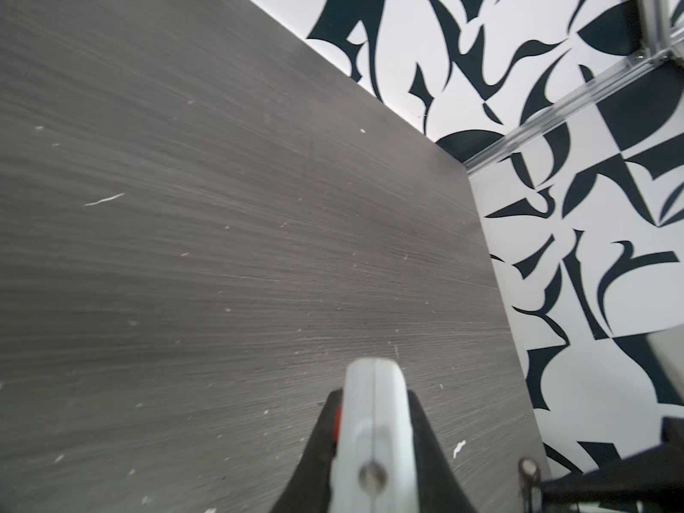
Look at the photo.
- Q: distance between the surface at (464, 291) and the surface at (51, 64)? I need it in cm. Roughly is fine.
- approximately 56 centimeters
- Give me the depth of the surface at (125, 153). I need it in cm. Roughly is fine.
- approximately 24 centimeters
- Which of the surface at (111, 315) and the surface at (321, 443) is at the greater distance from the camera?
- the surface at (111, 315)
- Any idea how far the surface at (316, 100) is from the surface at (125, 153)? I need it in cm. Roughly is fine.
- approximately 26 centimeters
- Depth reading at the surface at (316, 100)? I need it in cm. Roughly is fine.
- approximately 42 centimeters
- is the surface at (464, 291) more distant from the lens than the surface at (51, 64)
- yes
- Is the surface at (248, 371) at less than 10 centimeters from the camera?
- no
